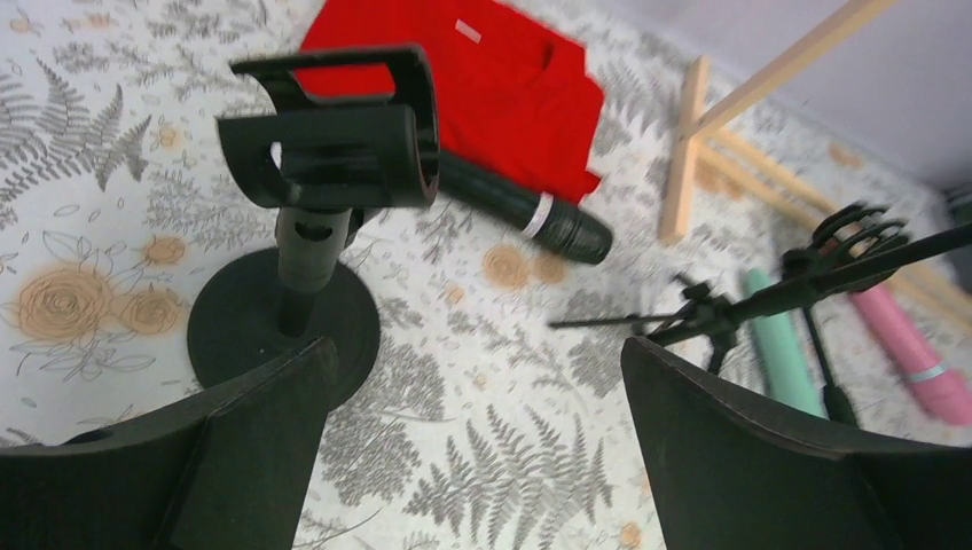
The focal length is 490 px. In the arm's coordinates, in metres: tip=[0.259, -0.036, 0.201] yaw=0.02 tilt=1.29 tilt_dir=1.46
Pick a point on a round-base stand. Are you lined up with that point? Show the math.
Round-base stand: pixel (237, 340)
Spot straight below the gripper: (362, 414)
Gap right in the picture ≈ -0.078 m
Gap up in the picture ≈ 0.036 m
Picture right, in the arm's axes = (cos(yaw), sin(yaw)) = (cos(0.02), sin(0.02)) = (1.000, 0.020)
Picture up, in the arm's axes = (-sin(yaw), cos(yaw)) = (-0.020, 1.000)
Move = gap right * picture right + gap up * picture up = -0.078 * (1.000, 0.020) + 0.036 * (-0.020, 1.000) = (-0.079, 0.034) m
Target = tip + move = (0.259, -0.036) + (-0.079, 0.034) = (0.180, -0.002) m
Length of the move = sqrt((-0.079)^2 + 0.034^2) = 0.086 m
Lined up (within 0.02 m)? 0.086 >= 0.02, so no
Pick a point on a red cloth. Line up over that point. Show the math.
Red cloth: pixel (517, 96)
Spot straight below the gripper: (362, 414)
Gap right in the picture ≈ 0.101 m
Gap up in the picture ≈ 0.270 m
Picture right, in the arm's axes = (cos(yaw), sin(yaw)) = (cos(0.02), sin(0.02)) = (1.000, 0.020)
Picture up, in the arm's axes = (-sin(yaw), cos(yaw)) = (-0.020, 1.000)
Move = gap right * picture right + gap up * picture up = 0.101 * (1.000, 0.020) + 0.270 * (-0.020, 1.000) = (0.096, 0.272) m
Target = tip + move = (0.259, -0.036) + (0.096, 0.272) = (0.355, 0.236) m
Length of the move = sqrt(0.096^2 + 0.272^2) = 0.288 m
Already lined up (within 0.02 m)? 0.288 >= 0.02, so no
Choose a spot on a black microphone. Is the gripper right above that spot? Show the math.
Black microphone: pixel (551, 222)
Spot straight below the gripper: (362, 414)
Gap right in the picture ≈ 0.124 m
Gap up in the picture ≈ 0.147 m
Picture right, in the arm's axes = (cos(yaw), sin(yaw)) = (cos(0.02), sin(0.02)) = (1.000, 0.020)
Picture up, in the arm's axes = (-sin(yaw), cos(yaw)) = (-0.020, 1.000)
Move = gap right * picture right + gap up * picture up = 0.124 * (1.000, 0.020) + 0.147 * (-0.020, 1.000) = (0.121, 0.149) m
Target = tip + move = (0.259, -0.036) + (0.121, 0.149) = (0.380, 0.113) m
Length of the move = sqrt(0.121^2 + 0.149^2) = 0.192 m
Lined up (within 0.02 m)? 0.192 >= 0.02, so no
